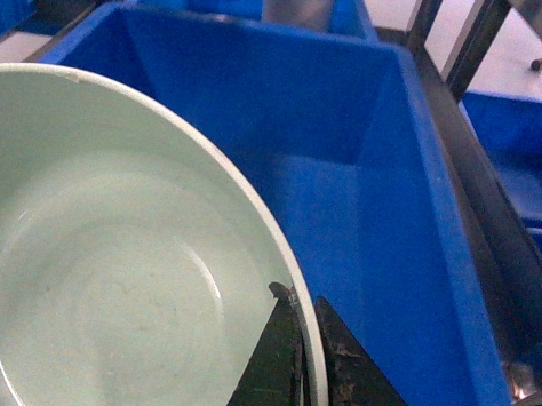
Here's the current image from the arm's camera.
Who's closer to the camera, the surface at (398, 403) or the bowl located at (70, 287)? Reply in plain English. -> Out of the surface at (398, 403) and the bowl located at (70, 287), closest to the camera is the surface at (398, 403).
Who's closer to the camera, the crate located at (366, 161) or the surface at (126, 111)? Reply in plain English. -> Out of the crate located at (366, 161) and the surface at (126, 111), closest to the camera is the surface at (126, 111).
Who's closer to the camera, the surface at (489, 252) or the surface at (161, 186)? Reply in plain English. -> Out of the surface at (489, 252) and the surface at (161, 186), closest to the camera is the surface at (161, 186).
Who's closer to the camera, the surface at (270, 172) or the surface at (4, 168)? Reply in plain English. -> Out of the surface at (270, 172) and the surface at (4, 168), closest to the camera is the surface at (4, 168).
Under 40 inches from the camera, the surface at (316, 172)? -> yes
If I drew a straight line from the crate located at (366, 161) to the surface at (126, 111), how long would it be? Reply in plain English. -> A straight line from the crate located at (366, 161) to the surface at (126, 111) would be 19.6 inches long.
